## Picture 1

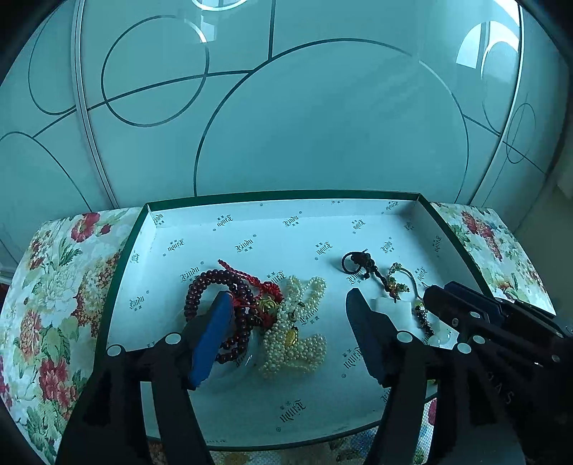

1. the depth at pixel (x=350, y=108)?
Roughly 23.1cm.
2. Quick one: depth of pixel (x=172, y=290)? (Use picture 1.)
About 16.8cm from the camera.
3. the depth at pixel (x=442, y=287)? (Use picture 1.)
Roughly 18.6cm.
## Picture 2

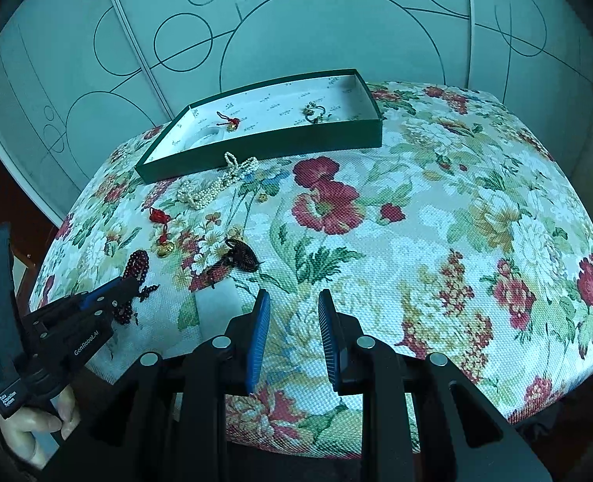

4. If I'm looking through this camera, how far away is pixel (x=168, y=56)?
35.8cm from the camera.
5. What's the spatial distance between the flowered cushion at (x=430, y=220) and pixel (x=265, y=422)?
That's roughly 19.0cm.
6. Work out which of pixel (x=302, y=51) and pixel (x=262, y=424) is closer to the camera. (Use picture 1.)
Pixel (x=262, y=424), by the look of it.
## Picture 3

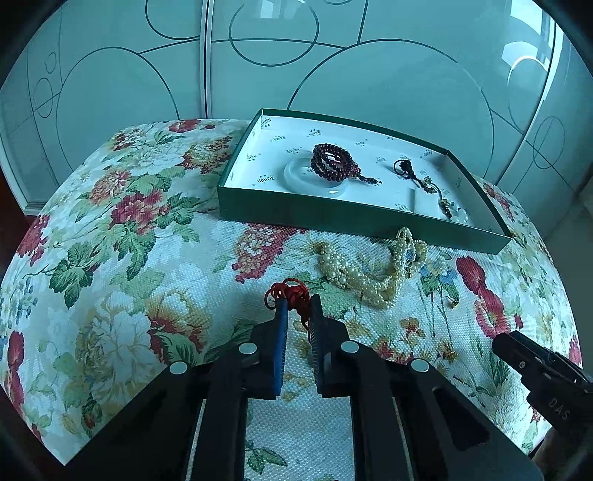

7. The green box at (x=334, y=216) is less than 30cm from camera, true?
yes
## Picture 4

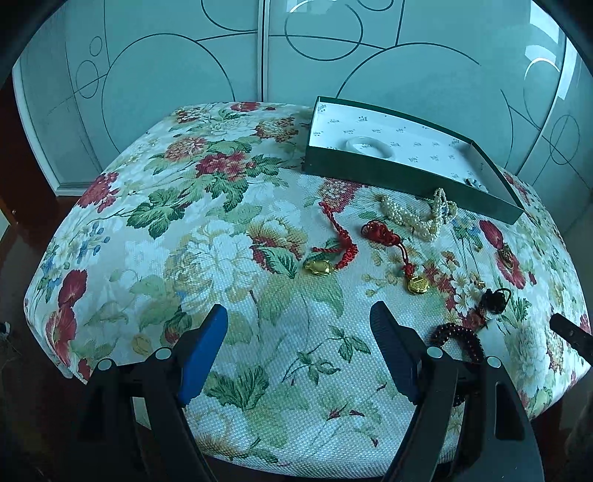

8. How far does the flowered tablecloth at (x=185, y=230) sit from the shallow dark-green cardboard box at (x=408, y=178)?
roughly 23.0cm
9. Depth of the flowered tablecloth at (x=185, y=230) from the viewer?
Its depth is about 18.5cm.
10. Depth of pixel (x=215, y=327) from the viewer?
About 9.8cm.
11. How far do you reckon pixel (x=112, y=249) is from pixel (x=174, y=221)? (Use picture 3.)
It comes to 6.7cm.
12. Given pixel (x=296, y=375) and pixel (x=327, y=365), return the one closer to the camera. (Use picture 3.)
Pixel (x=327, y=365) is nearer the lens.
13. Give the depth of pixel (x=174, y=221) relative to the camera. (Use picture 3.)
Approximately 17.9cm.
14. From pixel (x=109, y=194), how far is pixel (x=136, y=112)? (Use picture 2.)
31.7cm or so.
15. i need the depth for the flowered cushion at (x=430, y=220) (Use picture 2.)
Roughly 17.3cm from the viewpoint.
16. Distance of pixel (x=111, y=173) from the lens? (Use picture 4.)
I'd estimate 23.9cm.
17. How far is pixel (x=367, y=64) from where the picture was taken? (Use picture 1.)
It's roughly 18.8cm from the lens.
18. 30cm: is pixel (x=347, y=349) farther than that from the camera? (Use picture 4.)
no
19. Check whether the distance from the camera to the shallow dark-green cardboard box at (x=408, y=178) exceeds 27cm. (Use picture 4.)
no
